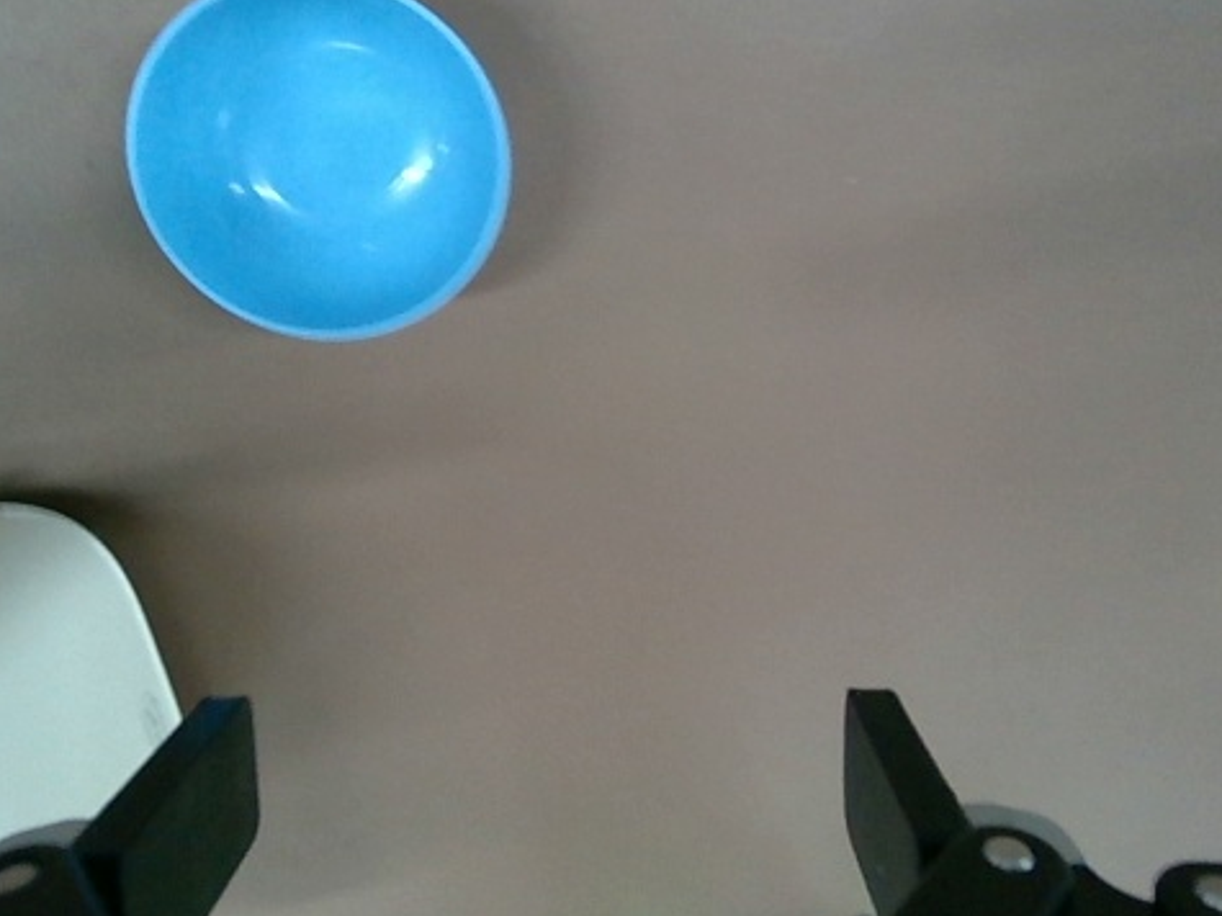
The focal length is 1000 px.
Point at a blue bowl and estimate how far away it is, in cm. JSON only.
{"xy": [320, 163], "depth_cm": 40.4}
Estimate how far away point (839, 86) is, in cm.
42.9
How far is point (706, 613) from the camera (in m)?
0.510
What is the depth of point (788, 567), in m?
0.507
